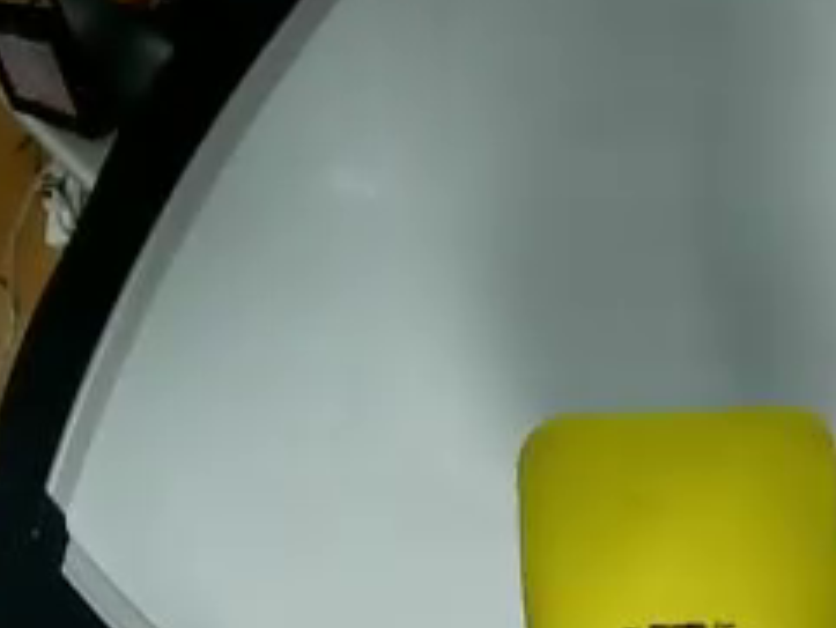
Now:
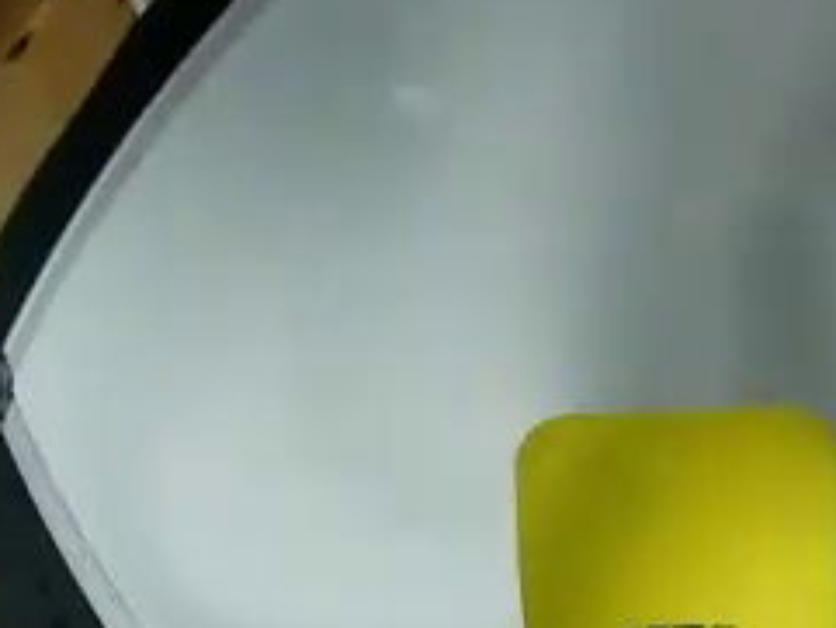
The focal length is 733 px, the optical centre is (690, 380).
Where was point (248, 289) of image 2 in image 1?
[312, 372]
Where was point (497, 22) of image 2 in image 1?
[507, 75]
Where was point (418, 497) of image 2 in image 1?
hidden
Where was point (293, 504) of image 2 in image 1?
[409, 566]
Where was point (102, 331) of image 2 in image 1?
[153, 450]
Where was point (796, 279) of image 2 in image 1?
out of view
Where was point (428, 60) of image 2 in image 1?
[448, 121]
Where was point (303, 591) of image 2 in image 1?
out of view
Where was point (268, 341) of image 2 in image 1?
[347, 416]
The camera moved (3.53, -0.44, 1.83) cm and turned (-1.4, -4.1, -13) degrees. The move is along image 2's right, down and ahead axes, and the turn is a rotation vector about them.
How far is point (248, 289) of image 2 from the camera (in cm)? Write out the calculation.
In image 1: (312, 372)
Lens distortion: too large to triangulate
Depth ≈ 18.3 cm
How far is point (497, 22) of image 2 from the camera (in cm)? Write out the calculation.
In image 1: (507, 75)
Lens distortion: too large to triangulate
Depth ≈ 17.9 cm
